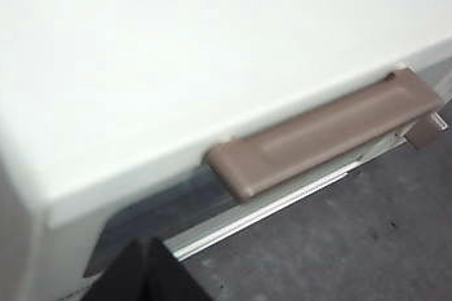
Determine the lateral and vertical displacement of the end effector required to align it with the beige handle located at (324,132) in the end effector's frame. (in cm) right 8.0 cm; down 3.1 cm
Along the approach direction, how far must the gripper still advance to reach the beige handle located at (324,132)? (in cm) 14.4 cm
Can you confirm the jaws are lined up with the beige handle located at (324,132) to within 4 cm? nope
